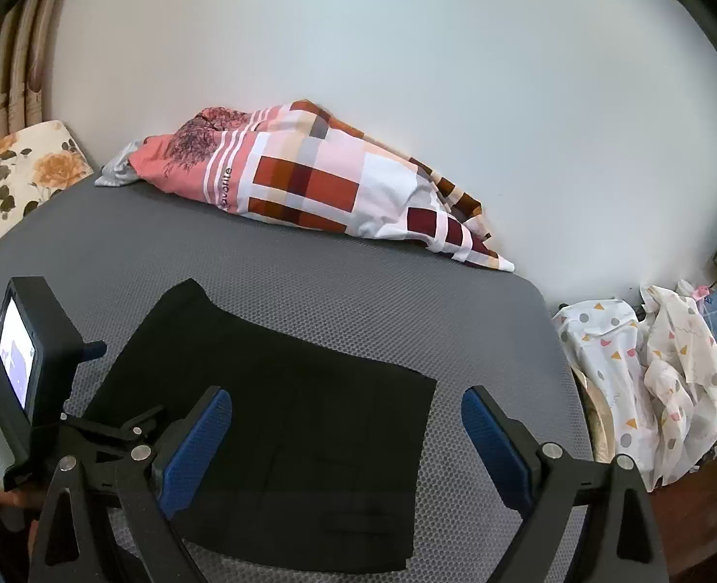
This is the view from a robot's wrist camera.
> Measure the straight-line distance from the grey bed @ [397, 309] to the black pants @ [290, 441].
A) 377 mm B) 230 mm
B) 230 mm
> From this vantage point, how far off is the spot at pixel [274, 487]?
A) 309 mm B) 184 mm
B) 184 mm
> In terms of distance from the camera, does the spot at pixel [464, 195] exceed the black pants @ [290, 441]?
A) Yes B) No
A) Yes
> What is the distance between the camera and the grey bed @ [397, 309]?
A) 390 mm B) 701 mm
A) 390 mm
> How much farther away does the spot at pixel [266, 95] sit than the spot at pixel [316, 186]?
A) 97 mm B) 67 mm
B) 67 mm
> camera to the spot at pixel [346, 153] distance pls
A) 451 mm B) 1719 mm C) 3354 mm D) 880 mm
A) 451 mm
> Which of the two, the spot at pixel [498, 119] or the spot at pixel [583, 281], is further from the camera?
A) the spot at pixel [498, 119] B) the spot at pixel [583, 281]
B) the spot at pixel [583, 281]
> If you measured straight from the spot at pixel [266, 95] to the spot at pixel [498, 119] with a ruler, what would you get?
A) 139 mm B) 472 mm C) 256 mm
B) 472 mm
